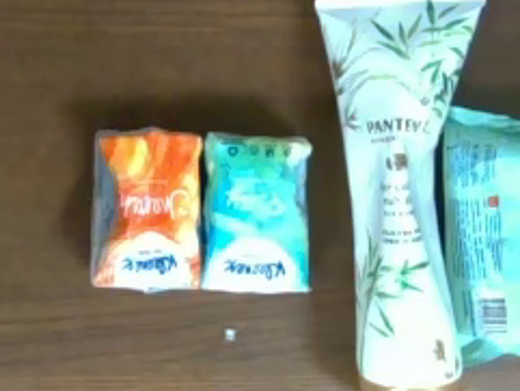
From the viewpoint of someone standing in front of the camera but facing away from the lens, on which side, right or left, does the orange packet at [147, 201] sit relative to the Pantene tube at [398, 31]?
left
Ranked by vertical place in the image, with rank 1 nearest the top edge, which of the Pantene tube at [398, 31] or the orange packet at [147, 201] has the lower-numbered rank?
the Pantene tube
Suppose you trimmed away the left half of the picture. Would most of the orange packet at [147, 201] remain?
no
